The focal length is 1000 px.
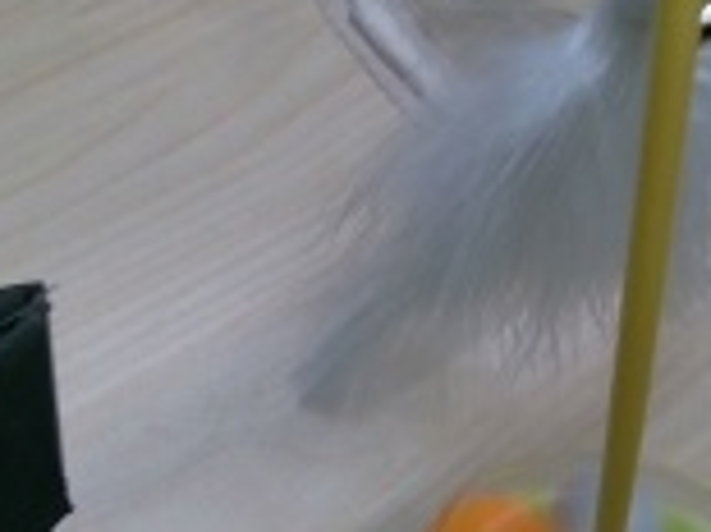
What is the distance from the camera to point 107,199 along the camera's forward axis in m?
0.311

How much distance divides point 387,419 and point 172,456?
5.9 cm

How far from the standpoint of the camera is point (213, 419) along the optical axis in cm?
27.4

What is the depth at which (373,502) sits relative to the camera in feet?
0.856

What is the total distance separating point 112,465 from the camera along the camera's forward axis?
10.58 inches

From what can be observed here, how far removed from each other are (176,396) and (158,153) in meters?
0.083

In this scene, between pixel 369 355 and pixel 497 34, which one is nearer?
pixel 369 355

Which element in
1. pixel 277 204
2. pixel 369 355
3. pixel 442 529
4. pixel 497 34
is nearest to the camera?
pixel 442 529

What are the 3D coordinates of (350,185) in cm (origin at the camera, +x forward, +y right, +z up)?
(31.0, -0.1, 2.5)

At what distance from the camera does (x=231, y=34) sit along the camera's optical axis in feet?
1.120

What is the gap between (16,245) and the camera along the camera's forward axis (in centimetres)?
30.4

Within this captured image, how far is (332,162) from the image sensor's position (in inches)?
12.36

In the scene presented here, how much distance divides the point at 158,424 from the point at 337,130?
0.109 meters

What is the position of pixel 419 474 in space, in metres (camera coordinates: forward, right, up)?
(0.264, 0.017, -0.056)

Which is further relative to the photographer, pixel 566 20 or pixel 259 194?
pixel 566 20

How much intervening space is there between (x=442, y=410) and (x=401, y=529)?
0.035m

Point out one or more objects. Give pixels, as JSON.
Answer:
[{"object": "thin yellow wand", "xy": [667, 190]}, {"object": "grey feather", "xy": [529, 199]}]

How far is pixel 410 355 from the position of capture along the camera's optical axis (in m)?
0.281
